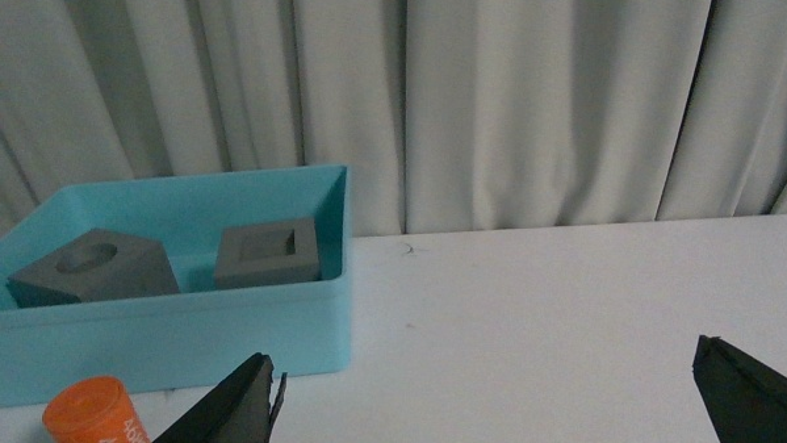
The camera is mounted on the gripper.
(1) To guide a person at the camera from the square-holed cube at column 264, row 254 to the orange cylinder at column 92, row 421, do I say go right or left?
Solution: left
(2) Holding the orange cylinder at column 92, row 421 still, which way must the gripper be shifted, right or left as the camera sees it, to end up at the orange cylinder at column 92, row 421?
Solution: left
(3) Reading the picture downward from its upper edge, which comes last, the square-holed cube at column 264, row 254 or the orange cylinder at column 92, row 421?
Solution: the orange cylinder
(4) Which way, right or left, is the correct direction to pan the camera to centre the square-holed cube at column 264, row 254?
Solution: left
